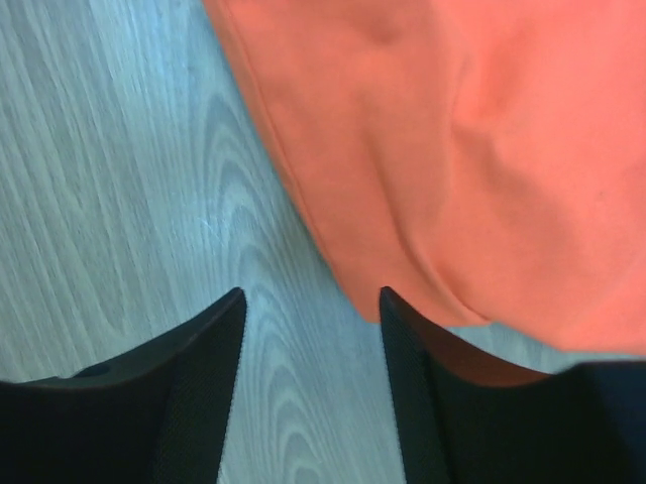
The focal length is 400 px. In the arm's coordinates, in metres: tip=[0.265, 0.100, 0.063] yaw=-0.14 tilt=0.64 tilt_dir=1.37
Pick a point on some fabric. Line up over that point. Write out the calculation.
Fabric: pixel (456, 141)
Spot straight below the gripper: (310, 261)
Gap right in the picture ≈ 0.069 m
Gap up in the picture ≈ 0.056 m
Picture right, in the arm's axes = (cos(yaw), sin(yaw)) = (cos(-0.14), sin(-0.14)) = (0.990, -0.140)
Picture up, in the arm's axes = (-sin(yaw), cos(yaw)) = (0.140, 0.990)
Move = gap right × picture right + gap up × picture up = 0.069 × (0.990, -0.140) + 0.056 × (0.140, 0.990) = (0.076, 0.046) m
Goal = tip + move = (0.265, 0.100) + (0.076, 0.046) = (0.341, 0.146) m
Distance to move = √(0.076² + 0.046²) = 0.089 m
Already lined up (within 0.02 m)? 0.089 ≥ 0.02, so no
